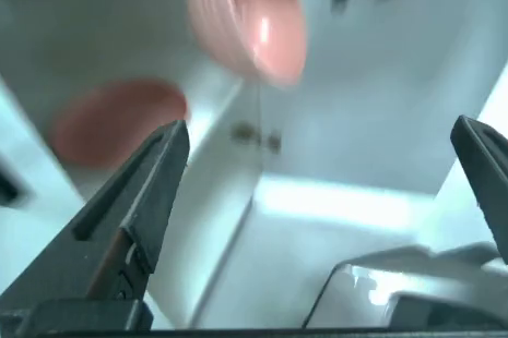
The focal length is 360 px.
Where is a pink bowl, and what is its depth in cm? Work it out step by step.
Pixel: (111, 119)
Opposite edges: (62, 158), (164, 83)
Apparent size = √((164 − 62)² + (158 − 83)²) = 127 px
Actual size ≈ 16.1 cm
Distance from the camera = focal length × actual size / apparent size = 360 × 16.1 / 127 = 45.6 cm
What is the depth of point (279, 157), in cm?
79.5
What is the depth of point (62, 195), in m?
0.275
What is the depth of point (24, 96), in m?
0.515
